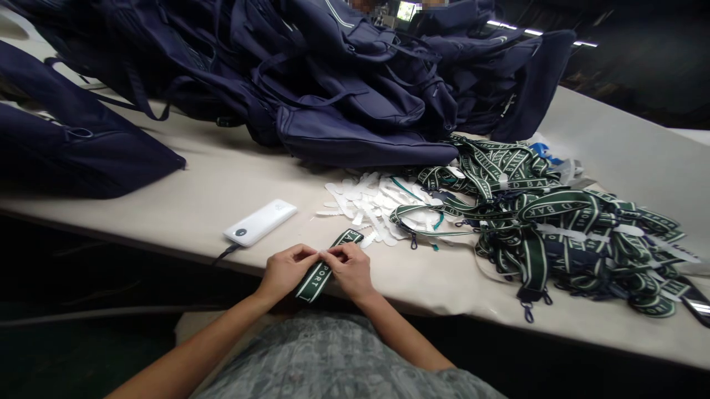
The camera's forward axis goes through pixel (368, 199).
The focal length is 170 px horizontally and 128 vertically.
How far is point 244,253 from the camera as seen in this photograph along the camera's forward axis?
0.364 metres

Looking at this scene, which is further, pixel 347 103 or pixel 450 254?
pixel 347 103

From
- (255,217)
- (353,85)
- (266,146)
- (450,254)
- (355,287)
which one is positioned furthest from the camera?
(266,146)

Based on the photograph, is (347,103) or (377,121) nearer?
(347,103)

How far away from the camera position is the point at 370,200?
504 mm

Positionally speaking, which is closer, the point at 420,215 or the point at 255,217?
the point at 255,217

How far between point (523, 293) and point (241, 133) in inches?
40.85

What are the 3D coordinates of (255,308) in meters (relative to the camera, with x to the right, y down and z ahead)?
(-0.161, 0.207, 0.248)

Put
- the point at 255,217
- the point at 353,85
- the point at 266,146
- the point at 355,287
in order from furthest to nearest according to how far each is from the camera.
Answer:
the point at 266,146 → the point at 353,85 → the point at 255,217 → the point at 355,287

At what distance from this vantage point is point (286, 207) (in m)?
0.430

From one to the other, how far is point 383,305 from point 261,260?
26.4cm

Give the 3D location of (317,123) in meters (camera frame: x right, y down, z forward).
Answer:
(-0.123, -0.245, 0.426)

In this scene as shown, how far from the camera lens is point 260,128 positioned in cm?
50.3

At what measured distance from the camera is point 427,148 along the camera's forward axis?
0.492 metres

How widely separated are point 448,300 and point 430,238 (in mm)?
167

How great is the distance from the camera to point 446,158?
21.73 inches

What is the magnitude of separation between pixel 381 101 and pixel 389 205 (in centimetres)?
41.7

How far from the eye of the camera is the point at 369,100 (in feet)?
1.673

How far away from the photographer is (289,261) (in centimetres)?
30.4

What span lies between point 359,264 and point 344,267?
0.097 ft

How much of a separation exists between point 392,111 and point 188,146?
65.5cm

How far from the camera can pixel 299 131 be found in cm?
40.3

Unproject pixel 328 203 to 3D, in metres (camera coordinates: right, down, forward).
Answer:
(-0.109, 0.014, 0.485)
